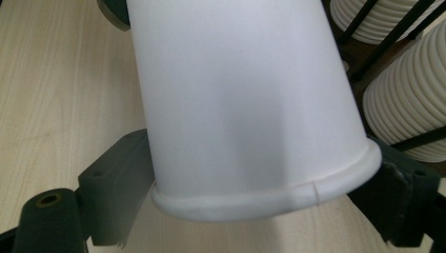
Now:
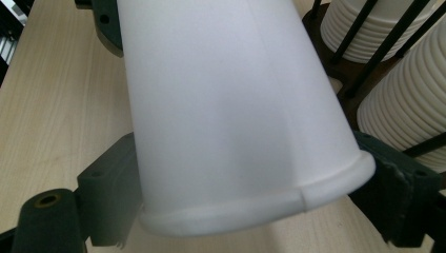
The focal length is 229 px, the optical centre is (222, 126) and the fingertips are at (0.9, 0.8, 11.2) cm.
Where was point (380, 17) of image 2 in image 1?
out of view
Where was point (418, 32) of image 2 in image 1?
[435, 11]
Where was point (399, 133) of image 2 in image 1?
[407, 120]
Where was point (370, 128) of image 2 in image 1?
[377, 113]
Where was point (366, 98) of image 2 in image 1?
[374, 82]
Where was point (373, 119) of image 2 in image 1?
[381, 104]
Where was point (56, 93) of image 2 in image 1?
[44, 65]
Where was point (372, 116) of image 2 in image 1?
[380, 101]
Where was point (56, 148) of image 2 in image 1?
[46, 123]
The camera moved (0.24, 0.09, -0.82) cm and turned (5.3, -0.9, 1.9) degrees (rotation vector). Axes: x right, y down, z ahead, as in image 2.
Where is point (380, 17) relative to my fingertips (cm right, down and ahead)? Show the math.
In image 1: out of view, so can't triangulate
Depth by eye ~ 17.4 cm
Right of the camera ~ 12.2 cm
Down from the camera ~ -8.4 cm
From the fingertips = (right, down, depth) - fingertips = (12.2, -8.4, 17.4) - (0.9, 0.8, 11.2) = (11.3, -9.2, 6.2) cm
Between the fingers? no
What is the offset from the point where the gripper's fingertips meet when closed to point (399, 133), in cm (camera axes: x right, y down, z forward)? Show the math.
In image 1: (407, 120)
Lens distortion: small
With the camera's turn undone = (407, 120) rotated by (-5.3, 0.9, -1.9) degrees = (413, 135)
Shift in x = 413 - 399 = 14 px
Pixels from centre = 413 - 222 = 191 px
Depth = (focal length * move right - pixels from centre * move ahead) / shift = (229 * 0.24 - 191 * (-0.82)) / 14 = (54.96 - (-156.62)) / 14 = 211.58 / 14 = 15.1 cm
Right of the camera = (x - centre x) * depth / focal length = (399 - 222) * 15.1 / 229 = 11.7 cm
Down from the camera = (y - centre y) * depth / focal length = (133 - 126) * 15.1 / 229 = 0.5 cm
From the fingertips = (right, down, depth) - fingertips = (11.7, 0.5, 15.1) - (0.9, 0.8, 11.2) = (10.8, -0.3, 3.9) cm
Between the fingers? no
